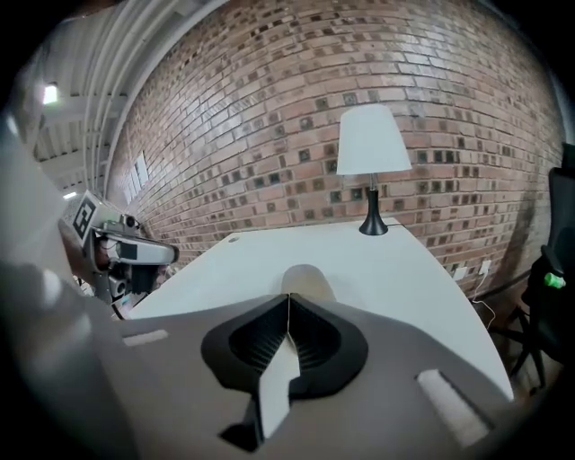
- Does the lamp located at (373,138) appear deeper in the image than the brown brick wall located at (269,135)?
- no
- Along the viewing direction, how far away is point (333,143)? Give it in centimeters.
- about 44 cm
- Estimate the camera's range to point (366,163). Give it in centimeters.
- about 28 cm
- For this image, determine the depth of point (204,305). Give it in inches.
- about 10 in
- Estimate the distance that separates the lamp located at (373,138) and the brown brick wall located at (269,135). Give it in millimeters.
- about 405 mm
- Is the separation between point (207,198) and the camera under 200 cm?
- yes
